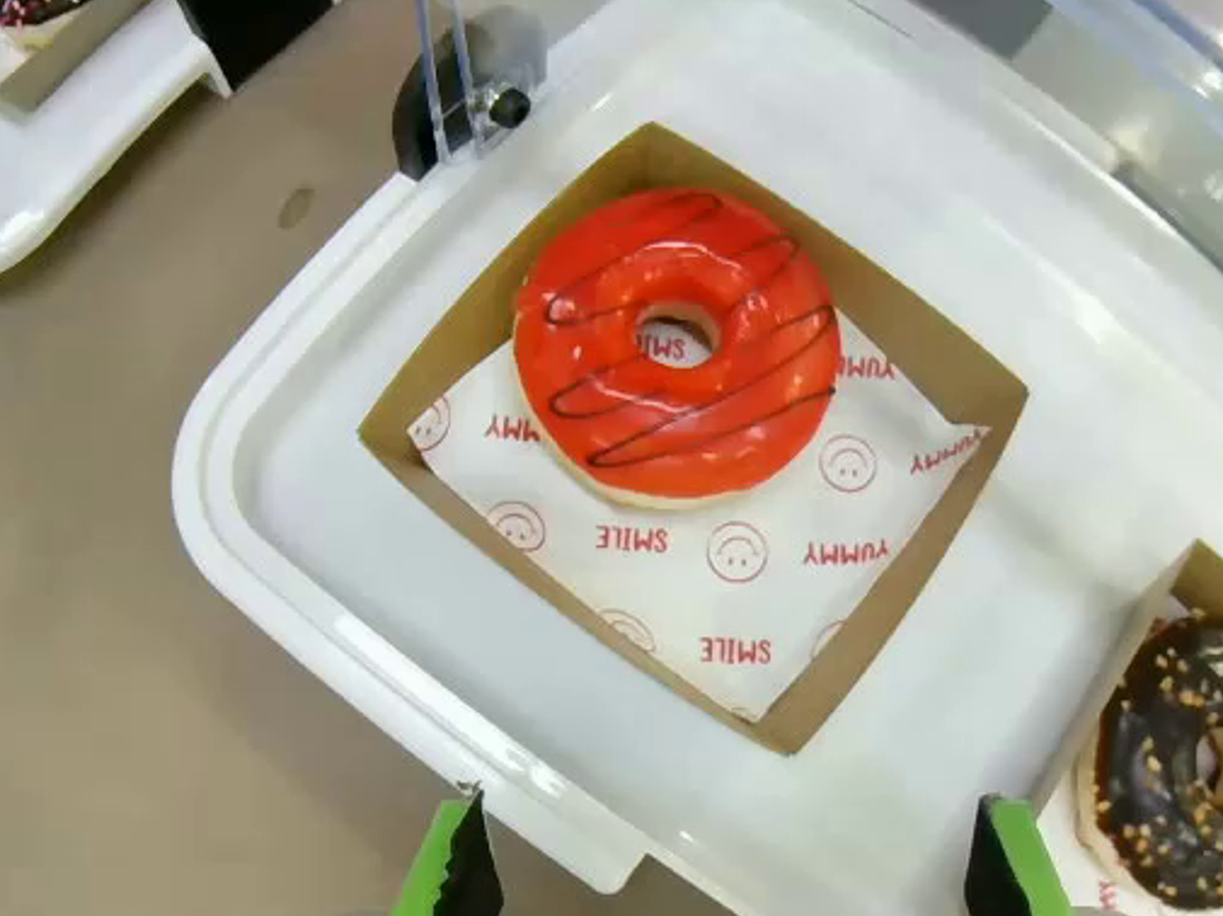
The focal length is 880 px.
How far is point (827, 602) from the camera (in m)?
0.257
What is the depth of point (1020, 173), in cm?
29.4
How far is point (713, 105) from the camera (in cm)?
28.1
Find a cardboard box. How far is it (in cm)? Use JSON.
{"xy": [957, 374], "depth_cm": 25.4}
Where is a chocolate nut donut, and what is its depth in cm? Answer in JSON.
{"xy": [1199, 776], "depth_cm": 24.6}
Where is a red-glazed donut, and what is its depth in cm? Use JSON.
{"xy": [659, 434], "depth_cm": 22.5}
